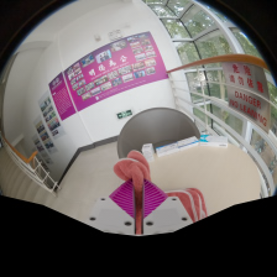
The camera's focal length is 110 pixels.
Q: If I'm looking through this camera, how far away is the railing at pixel <213, 77>, in meters?
A: Maybe 1.64 meters.
Q: How far into the scene is the curved grey partition at pixel <151, 126>, counting from the camera, in meters?
A: About 1.11 meters.
Q: How far back is pixel <105, 109> relative to the long magenta poster board at pixel <109, 68>, as seen by the camera, in meters?
A: Pixel <105, 109> is farther by 0.47 meters.
Q: Please tell me the depth of the pale floor at pixel <87, 186> as seen from the camera. Measure in meters.
A: The depth is 1.57 meters.
Q: Depth reading at pixel <82, 155>, in meters?
A: Looks like 2.64 meters.
Q: Which is farther out, pixel <147, 79> or pixel <63, 155>?
A: Pixel <63, 155>, I'd say.
Q: From the long magenta poster board at pixel <109, 68>, how far is pixel <105, 109>, in meters?
A: That's roughly 0.91 meters.
